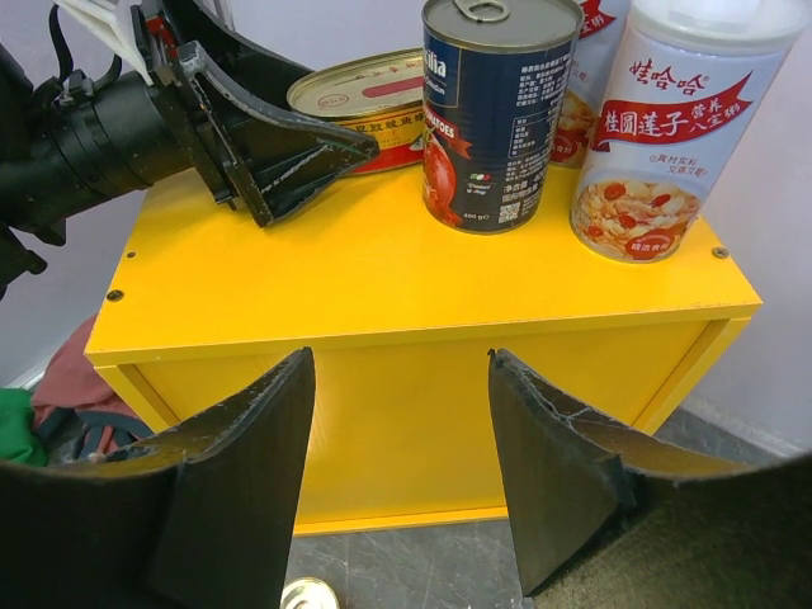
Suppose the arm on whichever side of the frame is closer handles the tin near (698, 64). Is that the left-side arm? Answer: no
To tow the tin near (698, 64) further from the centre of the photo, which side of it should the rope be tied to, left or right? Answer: right
